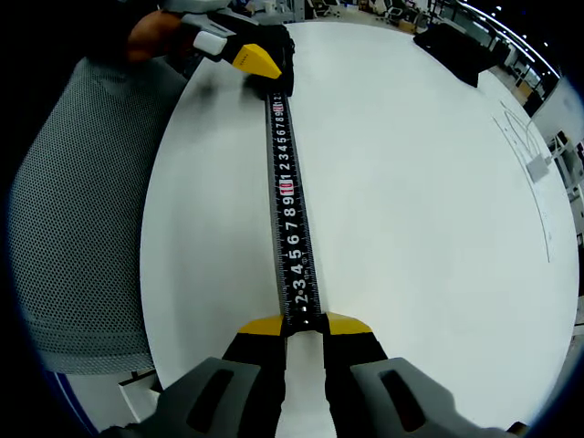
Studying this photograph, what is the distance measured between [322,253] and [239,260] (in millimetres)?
62

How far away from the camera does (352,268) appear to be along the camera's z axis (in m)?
0.134

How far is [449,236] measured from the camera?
13.5cm

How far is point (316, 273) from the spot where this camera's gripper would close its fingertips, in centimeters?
2.9

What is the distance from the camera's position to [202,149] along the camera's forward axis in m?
0.175

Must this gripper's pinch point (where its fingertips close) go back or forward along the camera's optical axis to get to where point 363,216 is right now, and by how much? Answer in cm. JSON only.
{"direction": "forward", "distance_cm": 1.9}

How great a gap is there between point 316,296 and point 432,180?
15.0cm

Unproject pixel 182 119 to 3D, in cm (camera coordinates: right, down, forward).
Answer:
(-15.8, -14.1, 19.7)

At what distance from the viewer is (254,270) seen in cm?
13.7

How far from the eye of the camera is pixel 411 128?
0.563ft

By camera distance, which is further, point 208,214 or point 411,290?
point 208,214

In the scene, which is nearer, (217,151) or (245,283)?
(245,283)

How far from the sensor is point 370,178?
15.4 cm

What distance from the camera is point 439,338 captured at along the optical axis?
0.362ft

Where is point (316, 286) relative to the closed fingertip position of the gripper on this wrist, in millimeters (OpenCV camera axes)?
(6, -22, -6)

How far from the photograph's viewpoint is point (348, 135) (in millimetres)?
169

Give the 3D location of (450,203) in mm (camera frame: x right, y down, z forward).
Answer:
(144, -19, 144)

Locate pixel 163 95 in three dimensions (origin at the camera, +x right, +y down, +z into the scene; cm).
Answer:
(-21.4, -20.2, 19.6)

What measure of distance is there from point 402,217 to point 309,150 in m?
0.099

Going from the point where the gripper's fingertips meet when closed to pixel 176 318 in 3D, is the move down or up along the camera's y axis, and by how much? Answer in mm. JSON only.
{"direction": "down", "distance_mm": 19}

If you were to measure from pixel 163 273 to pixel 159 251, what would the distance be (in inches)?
0.85

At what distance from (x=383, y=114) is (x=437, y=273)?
0.566 feet

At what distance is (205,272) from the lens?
0.138 metres

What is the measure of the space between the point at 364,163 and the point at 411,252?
0.085 metres

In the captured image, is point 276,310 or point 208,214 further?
point 208,214
